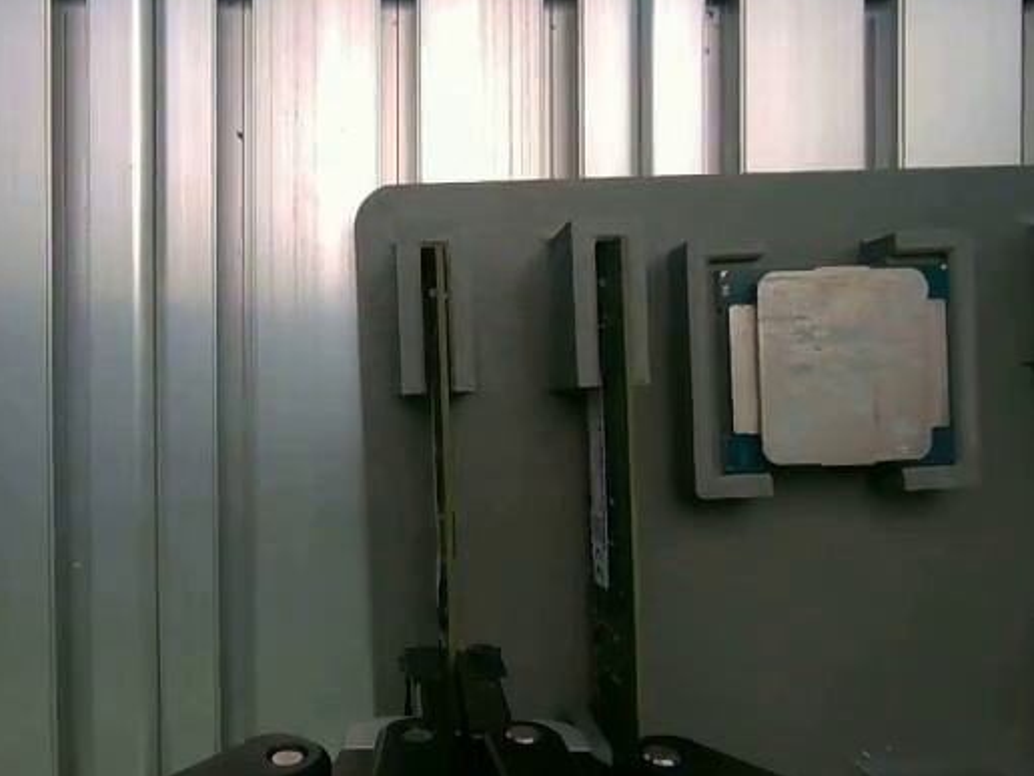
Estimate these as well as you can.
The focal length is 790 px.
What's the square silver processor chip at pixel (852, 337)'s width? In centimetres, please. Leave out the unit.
4.3
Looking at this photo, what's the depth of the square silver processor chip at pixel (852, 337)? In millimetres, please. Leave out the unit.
171
